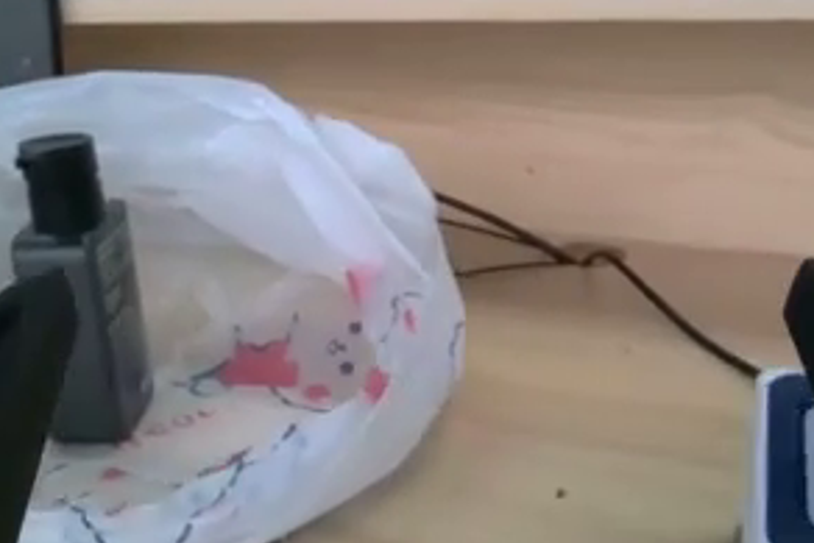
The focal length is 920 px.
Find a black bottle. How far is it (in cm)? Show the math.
Pixel: (76, 238)
Edge pixels: (52, 138), (103, 440)
Size in the image = sqrt((103 - 52)^2 + (440 - 138)^2) = 306 px
Real size ≈ 13.5 cm
Distance from the camera = focal length * real size / size in the image = 920 * 13.5 / 306 = 40.6 cm
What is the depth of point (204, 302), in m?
0.51
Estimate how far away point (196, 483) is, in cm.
33.9
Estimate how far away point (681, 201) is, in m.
0.60
